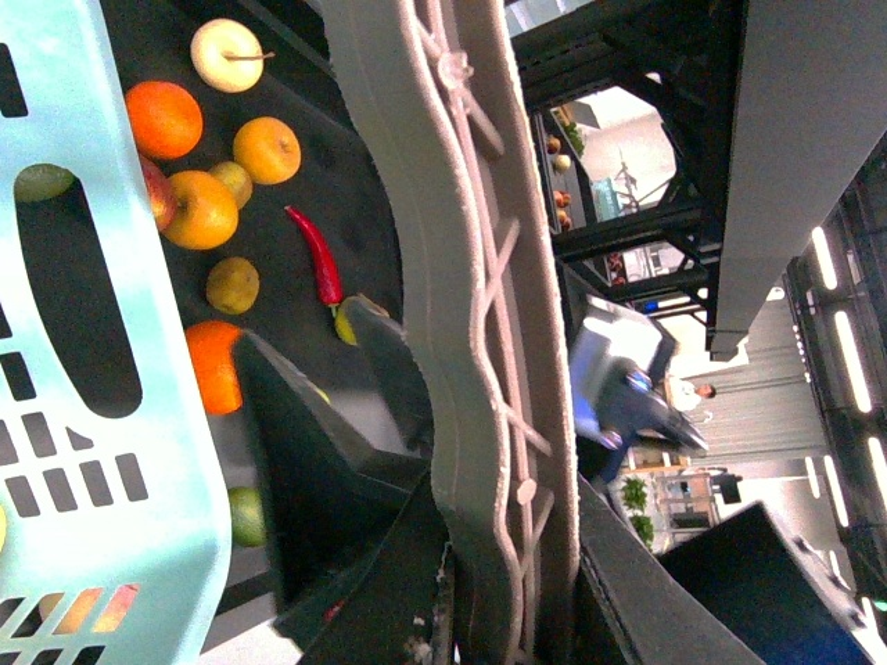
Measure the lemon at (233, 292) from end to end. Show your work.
Real size ≈ 6.1 cm
Edges: (233, 258), (233, 313)
Size in the image = 313 - 258 = 55 px
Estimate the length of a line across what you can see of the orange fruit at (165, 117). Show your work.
Real size ≈ 7.3 cm
Edges: (156, 81), (175, 156)
Size in the image = √((175 - 156)² + (156 - 81)²) = 77 px
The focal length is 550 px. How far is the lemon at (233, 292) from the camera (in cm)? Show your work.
Distance = focal length · real size / size in the image = 550 · 6.1 / 55 = 61.0 cm
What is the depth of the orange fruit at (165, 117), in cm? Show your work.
Distance = focal length · real size / size in the image = 550 · 7.3 / 77 = 52.1 cm
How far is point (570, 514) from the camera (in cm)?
6.6
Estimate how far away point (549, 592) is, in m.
0.070
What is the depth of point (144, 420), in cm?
22.9
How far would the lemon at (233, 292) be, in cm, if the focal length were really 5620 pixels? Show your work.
Distance = focal length · real size / size in the image = 5620 · 6.1 / 55 = 623.3 cm
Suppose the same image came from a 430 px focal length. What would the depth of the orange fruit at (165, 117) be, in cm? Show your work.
Distance = focal length · real size / size in the image = 430 · 7.3 / 77 = 40.8 cm
